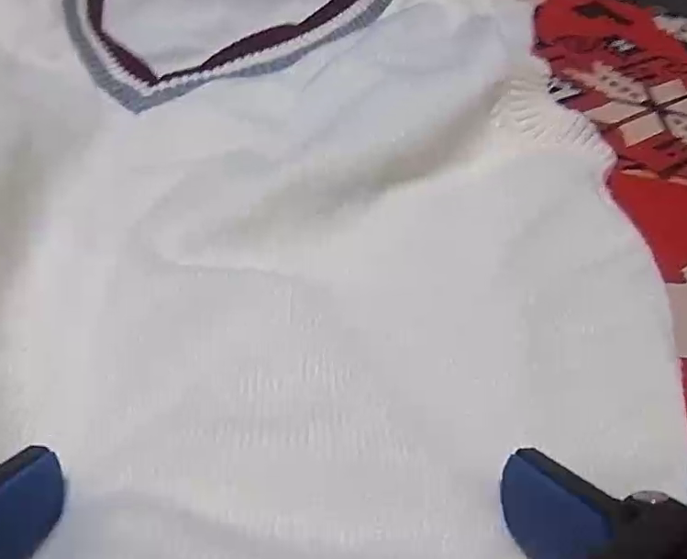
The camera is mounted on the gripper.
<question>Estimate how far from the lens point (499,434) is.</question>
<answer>172 mm</answer>
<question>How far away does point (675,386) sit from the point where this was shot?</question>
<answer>187 mm</answer>
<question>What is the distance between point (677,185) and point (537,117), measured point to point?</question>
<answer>71 mm</answer>
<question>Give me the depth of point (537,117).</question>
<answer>275 mm</answer>
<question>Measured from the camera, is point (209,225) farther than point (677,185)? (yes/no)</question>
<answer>no</answer>
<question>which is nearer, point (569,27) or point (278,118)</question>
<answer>point (278,118)</answer>
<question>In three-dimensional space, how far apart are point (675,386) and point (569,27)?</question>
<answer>273 mm</answer>
